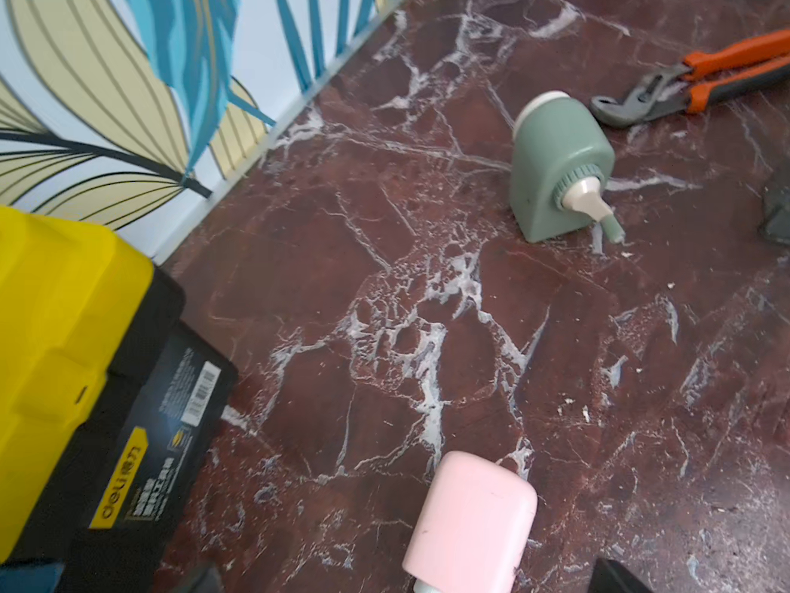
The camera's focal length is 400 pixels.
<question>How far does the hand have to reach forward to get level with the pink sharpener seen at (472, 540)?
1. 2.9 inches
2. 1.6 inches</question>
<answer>1</answer>
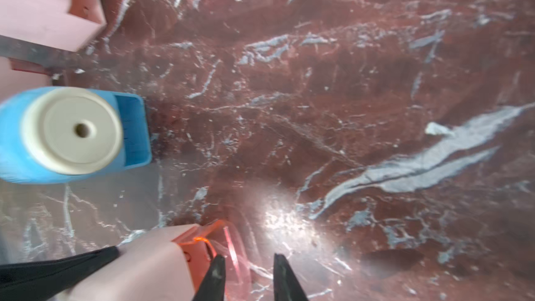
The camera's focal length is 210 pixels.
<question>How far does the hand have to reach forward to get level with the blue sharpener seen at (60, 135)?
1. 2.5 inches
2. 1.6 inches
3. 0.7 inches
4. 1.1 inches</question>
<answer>2</answer>
